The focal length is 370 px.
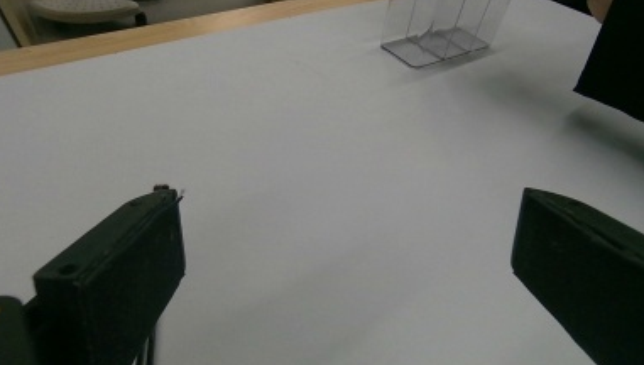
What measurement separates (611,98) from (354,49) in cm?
23.8

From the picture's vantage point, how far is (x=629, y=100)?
0.310 m

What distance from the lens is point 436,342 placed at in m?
0.189

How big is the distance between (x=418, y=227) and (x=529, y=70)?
0.274m

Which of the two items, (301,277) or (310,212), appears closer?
(301,277)

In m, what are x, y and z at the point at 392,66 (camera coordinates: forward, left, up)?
(0.383, -0.073, 0.120)

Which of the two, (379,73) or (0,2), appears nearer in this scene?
(379,73)

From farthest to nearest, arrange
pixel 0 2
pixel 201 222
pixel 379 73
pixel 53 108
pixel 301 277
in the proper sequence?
1. pixel 0 2
2. pixel 379 73
3. pixel 53 108
4. pixel 201 222
5. pixel 301 277

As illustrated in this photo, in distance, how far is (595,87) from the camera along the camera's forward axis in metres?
0.323

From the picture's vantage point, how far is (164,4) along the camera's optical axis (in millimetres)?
1853

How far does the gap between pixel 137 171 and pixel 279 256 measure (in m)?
0.121

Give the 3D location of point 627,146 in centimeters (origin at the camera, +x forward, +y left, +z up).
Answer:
(32.1, -26.2, 3.1)

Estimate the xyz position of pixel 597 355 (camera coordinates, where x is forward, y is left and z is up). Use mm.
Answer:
(77, -56, -36)

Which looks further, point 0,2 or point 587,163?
point 0,2

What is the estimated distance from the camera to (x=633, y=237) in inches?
2.94

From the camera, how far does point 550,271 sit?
3.49 inches

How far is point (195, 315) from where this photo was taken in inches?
7.34

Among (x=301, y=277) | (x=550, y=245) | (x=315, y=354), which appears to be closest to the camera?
(x=550, y=245)

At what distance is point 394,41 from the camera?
395 mm

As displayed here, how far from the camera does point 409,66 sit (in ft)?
1.265

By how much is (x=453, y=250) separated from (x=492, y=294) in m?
0.032

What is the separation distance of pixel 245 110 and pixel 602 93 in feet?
1.007

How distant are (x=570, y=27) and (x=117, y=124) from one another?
0.555 meters
